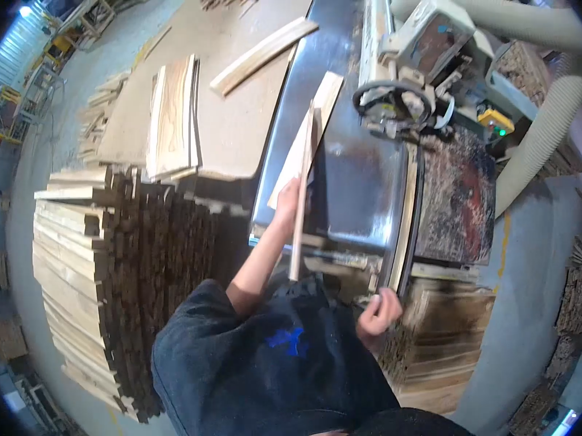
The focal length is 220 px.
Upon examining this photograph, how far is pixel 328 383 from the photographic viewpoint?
20.2cm

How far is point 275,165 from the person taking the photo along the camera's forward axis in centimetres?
65.5

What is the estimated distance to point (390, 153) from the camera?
63.2cm

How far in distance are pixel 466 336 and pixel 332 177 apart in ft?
3.618

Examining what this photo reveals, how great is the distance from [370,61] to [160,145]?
0.722 m

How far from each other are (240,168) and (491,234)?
97.2cm

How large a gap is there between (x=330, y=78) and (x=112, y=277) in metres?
0.917

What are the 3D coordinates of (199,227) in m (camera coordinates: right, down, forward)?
(-0.455, 0.047, 1.044)

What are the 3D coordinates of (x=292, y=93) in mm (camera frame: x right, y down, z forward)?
(4, -411, 653)

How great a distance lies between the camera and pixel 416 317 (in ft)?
2.860

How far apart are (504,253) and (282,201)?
78.62 inches

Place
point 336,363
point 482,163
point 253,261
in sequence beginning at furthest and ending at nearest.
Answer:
point 482,163
point 253,261
point 336,363

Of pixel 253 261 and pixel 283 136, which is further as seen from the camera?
pixel 283 136

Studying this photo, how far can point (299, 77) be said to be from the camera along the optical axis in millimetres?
657

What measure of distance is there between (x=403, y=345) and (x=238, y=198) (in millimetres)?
1335

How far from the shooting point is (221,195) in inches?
55.60

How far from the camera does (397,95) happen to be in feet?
1.427

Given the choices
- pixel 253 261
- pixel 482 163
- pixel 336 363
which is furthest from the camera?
pixel 482 163

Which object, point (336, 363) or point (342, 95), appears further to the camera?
point (342, 95)

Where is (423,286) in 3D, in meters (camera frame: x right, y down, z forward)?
(0.643, 0.336, 0.918)

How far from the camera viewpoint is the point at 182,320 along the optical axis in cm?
19.6

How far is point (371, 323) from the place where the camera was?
45.2 cm
